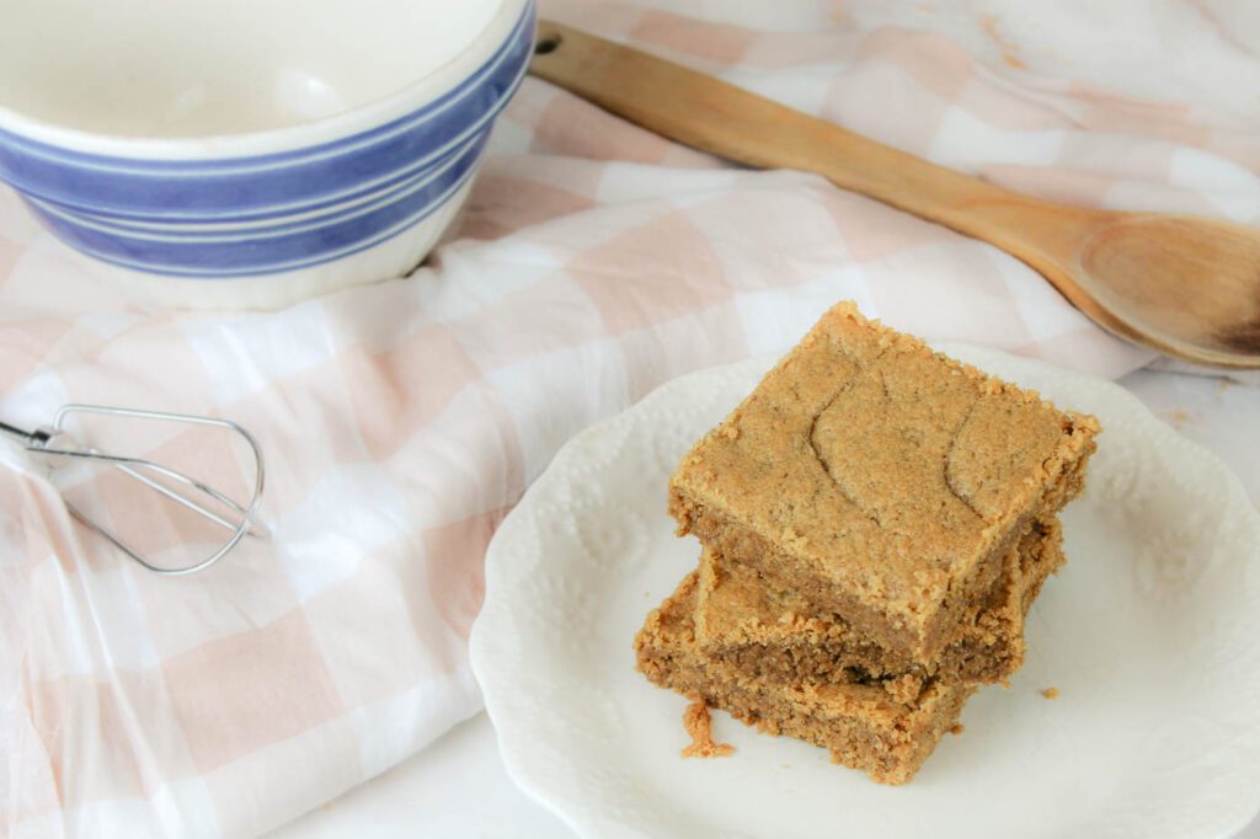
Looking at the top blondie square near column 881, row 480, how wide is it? ~2.4 in.
